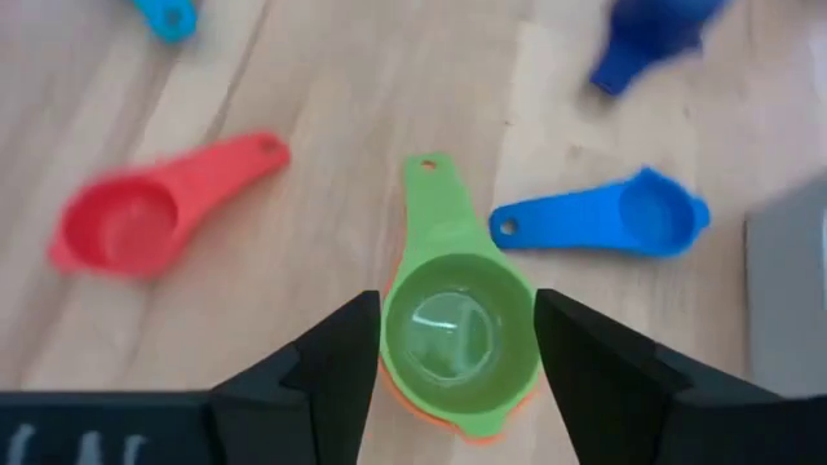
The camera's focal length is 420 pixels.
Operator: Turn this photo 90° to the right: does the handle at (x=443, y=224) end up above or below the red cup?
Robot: below
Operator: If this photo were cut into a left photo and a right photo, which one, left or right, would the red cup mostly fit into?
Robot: left
